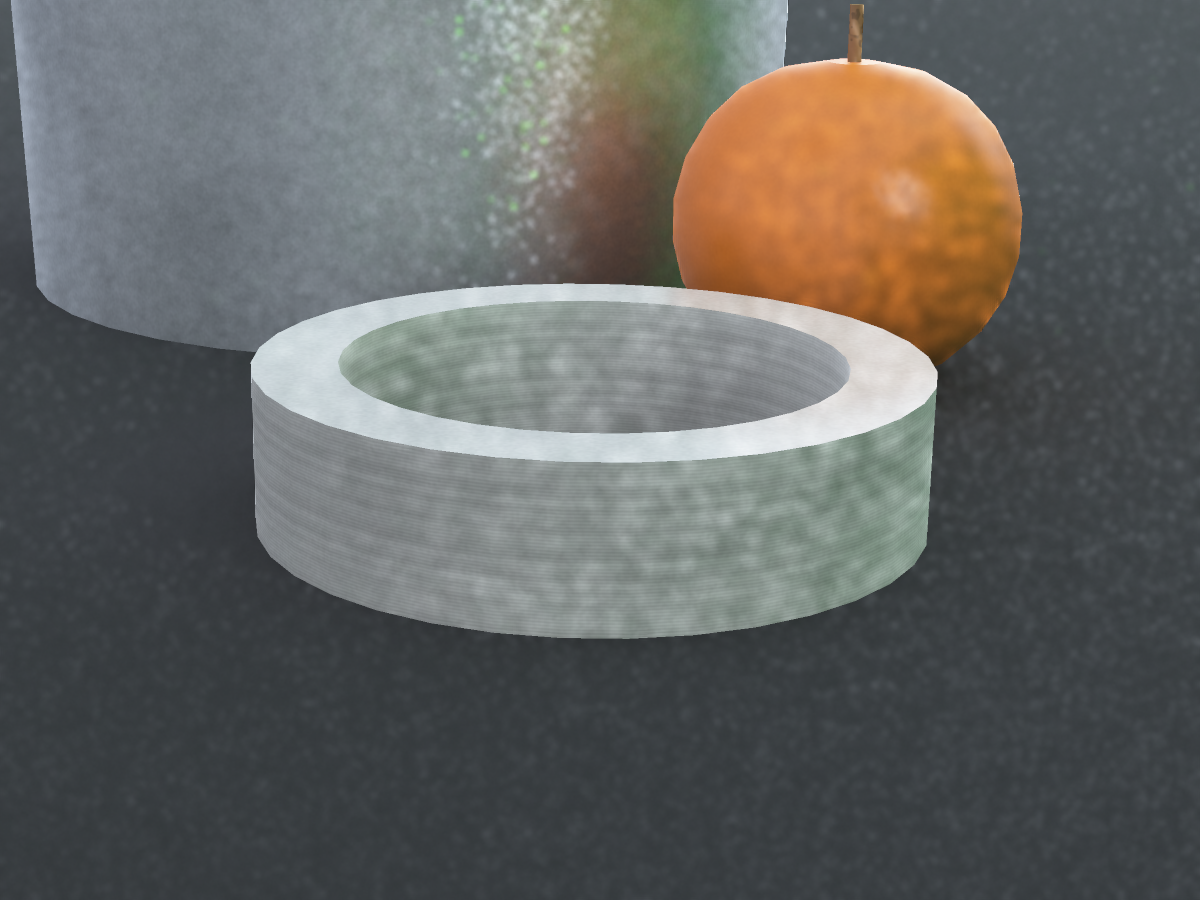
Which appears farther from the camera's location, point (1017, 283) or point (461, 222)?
point (1017, 283)

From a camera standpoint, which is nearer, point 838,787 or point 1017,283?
point 838,787

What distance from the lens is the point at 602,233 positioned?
416mm

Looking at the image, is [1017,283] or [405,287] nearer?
[405,287]

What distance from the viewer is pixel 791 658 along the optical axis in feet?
0.896

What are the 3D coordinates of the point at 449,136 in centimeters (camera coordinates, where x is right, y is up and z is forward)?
(-2.8, 5.8, 39.9)

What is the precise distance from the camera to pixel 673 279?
0.431m

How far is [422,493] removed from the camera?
0.278 meters

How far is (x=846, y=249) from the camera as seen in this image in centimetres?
36.5

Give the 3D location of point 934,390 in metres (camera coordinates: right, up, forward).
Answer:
(0.048, 0.009, 0.306)

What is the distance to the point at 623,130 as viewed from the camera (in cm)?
41.2

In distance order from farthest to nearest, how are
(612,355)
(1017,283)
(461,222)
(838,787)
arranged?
1. (1017,283)
2. (461,222)
3. (612,355)
4. (838,787)

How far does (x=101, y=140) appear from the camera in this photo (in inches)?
16.43

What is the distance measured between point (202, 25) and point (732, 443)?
0.547ft

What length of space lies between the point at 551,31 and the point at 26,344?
119 mm

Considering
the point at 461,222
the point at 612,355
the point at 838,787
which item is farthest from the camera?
the point at 461,222

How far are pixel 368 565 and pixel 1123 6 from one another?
36.00 inches

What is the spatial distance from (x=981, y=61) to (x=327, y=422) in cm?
64.1

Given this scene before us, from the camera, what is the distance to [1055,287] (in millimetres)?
480

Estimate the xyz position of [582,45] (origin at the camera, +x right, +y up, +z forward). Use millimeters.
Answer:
(-3, 76, 402)

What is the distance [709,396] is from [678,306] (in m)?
0.016

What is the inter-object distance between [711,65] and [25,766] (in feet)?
0.760

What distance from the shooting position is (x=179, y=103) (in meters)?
0.404
